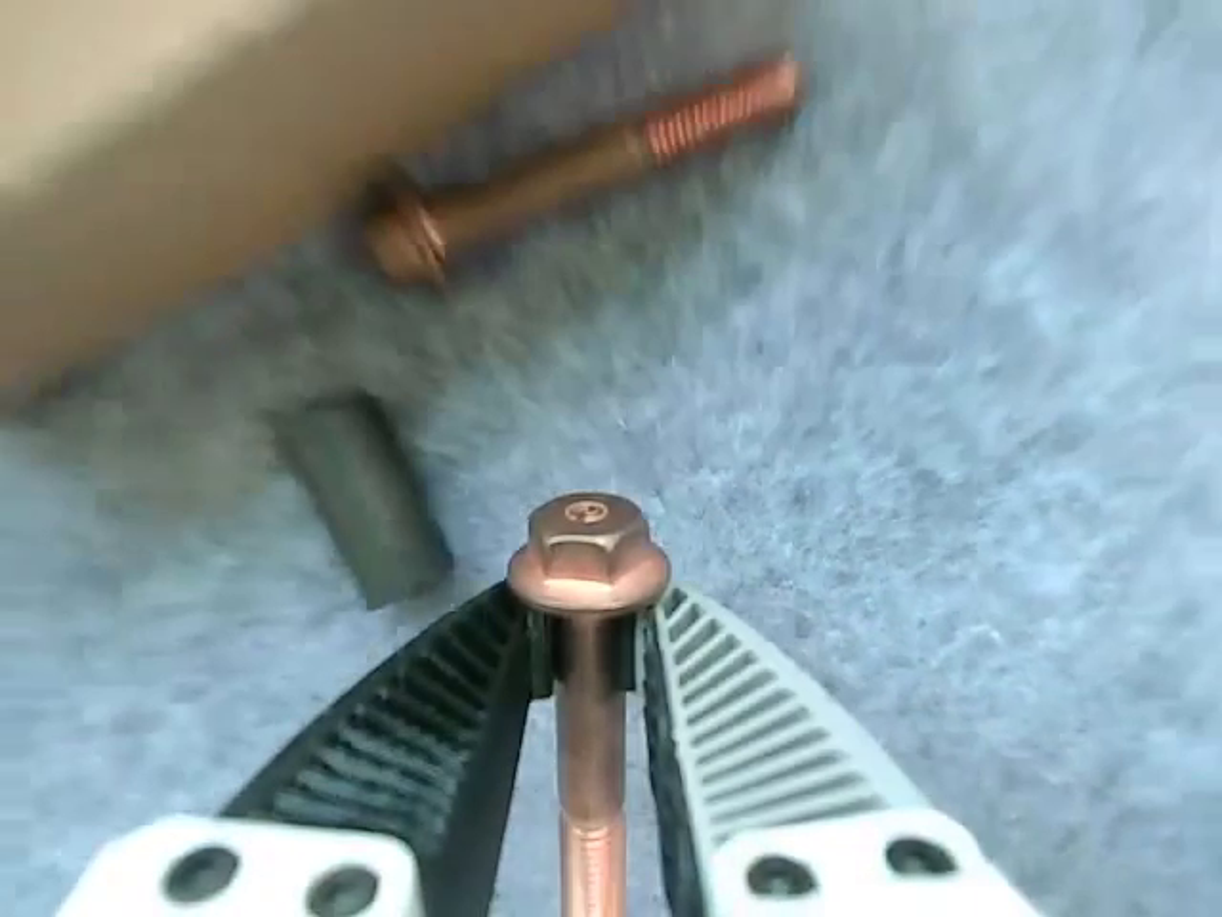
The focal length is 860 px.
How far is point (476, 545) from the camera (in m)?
0.153
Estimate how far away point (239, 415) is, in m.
0.153
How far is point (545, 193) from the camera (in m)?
0.133
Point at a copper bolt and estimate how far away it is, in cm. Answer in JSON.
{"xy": [422, 234], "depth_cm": 13.0}
